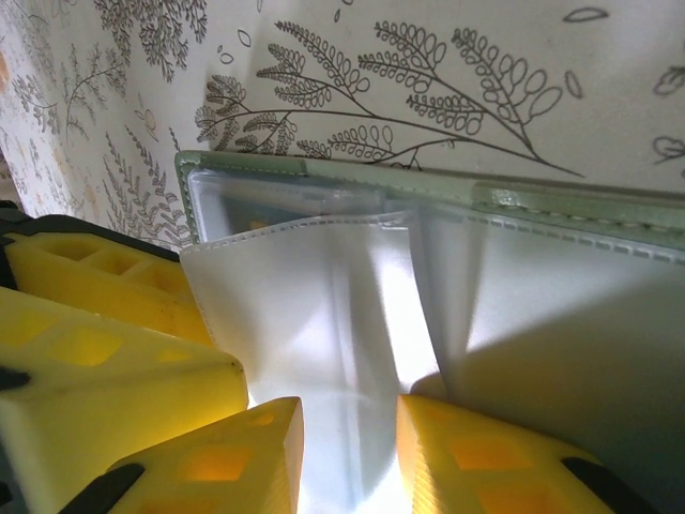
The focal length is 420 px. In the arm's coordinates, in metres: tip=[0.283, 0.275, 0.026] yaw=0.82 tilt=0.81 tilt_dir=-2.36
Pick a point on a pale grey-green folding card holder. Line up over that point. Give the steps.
Pale grey-green folding card holder: at (557, 198)
Where the gripper would land: (370, 401)
Error right in the image: about 0.030 m
Error up in the image: about 0.053 m
Image right, in the arm's axes = (cos(yaw), sin(yaw)) = (cos(0.82), sin(0.82)) = (0.682, 0.731)
Image up, in the arm's axes = (-sin(yaw), cos(yaw)) = (-0.731, 0.682)
Move = error right * image right + error up * image up = 0.030 * (0.682, 0.731) + 0.053 * (-0.731, 0.682) = (-0.018, 0.058) m
New position = tip + move = (0.283, 0.275) + (-0.018, 0.058) = (0.265, 0.333) m
Distance to move = sqrt((-0.018)^2 + 0.058^2) = 0.061 m
Lined up to begin with (within 0.02 m)? 0.061 >= 0.02, so no
